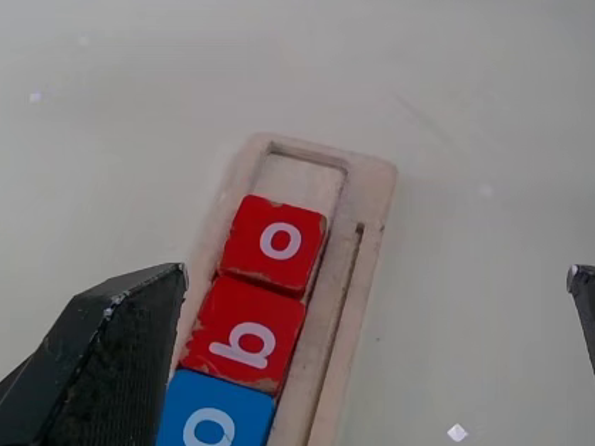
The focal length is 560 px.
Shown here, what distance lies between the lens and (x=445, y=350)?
17.9 cm

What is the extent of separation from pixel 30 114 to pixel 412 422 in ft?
0.607

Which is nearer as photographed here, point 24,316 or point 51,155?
point 24,316

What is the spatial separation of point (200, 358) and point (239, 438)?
2.6 cm

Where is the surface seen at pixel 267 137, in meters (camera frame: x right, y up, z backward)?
(-0.011, 0.034, -0.223)

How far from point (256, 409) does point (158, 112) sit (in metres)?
0.130

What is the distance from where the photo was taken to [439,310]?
0.186 meters

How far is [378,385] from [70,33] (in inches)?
7.94

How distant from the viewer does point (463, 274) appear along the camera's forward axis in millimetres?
194

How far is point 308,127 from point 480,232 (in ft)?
0.263

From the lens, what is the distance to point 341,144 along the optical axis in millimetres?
226

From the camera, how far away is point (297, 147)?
22.0 cm

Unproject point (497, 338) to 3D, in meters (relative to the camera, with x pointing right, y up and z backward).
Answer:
(0.067, -0.039, -0.181)

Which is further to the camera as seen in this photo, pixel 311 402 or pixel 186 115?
pixel 186 115

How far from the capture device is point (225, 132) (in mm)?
227

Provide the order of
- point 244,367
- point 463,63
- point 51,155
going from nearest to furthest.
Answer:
point 244,367, point 51,155, point 463,63

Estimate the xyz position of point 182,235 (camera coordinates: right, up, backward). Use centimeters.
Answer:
(-4.0, -0.4, -20.0)

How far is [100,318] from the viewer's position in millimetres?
72

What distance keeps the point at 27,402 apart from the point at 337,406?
11.8 centimetres

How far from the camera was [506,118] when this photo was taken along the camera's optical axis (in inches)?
9.33

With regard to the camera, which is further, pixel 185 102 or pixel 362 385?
pixel 185 102

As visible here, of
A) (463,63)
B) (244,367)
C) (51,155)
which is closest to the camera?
(244,367)

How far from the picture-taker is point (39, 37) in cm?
25.2
